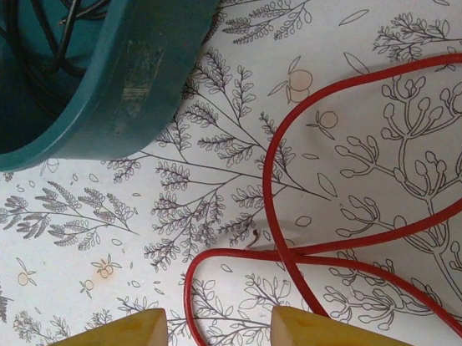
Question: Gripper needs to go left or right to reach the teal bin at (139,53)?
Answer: left

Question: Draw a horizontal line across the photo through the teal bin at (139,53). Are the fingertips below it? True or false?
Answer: true

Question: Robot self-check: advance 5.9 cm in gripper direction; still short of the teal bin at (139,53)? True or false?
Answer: false

